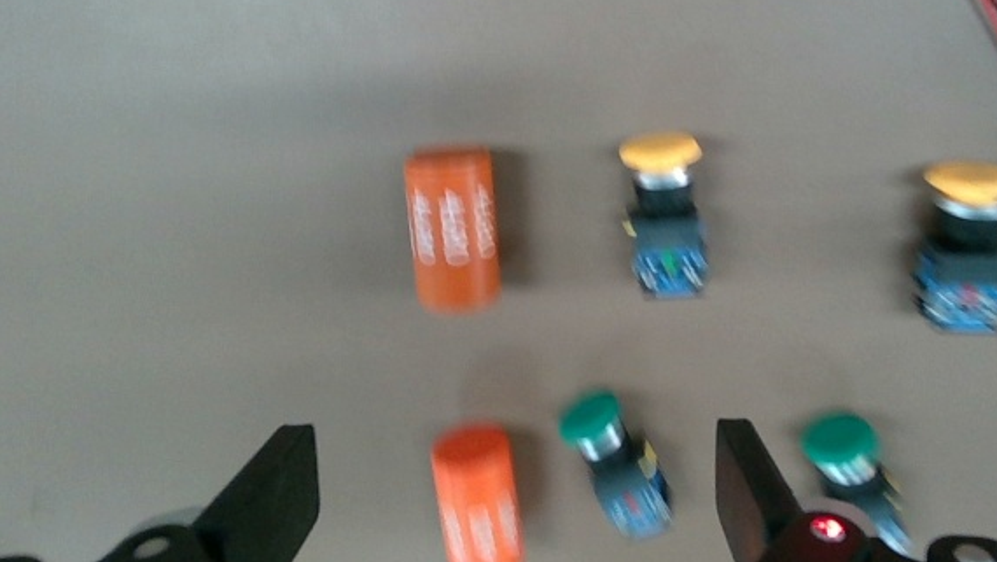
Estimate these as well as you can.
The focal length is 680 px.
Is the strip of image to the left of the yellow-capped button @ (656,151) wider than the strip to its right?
yes
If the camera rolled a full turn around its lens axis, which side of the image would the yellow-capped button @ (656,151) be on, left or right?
right
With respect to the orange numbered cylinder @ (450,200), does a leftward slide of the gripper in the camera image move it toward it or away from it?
toward it
